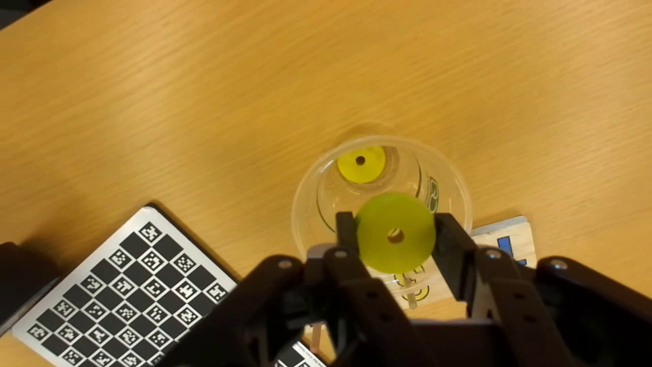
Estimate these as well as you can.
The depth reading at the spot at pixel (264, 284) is 0.108 m.
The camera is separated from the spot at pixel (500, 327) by 0.088 m.
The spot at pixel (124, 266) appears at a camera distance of 0.334 m.
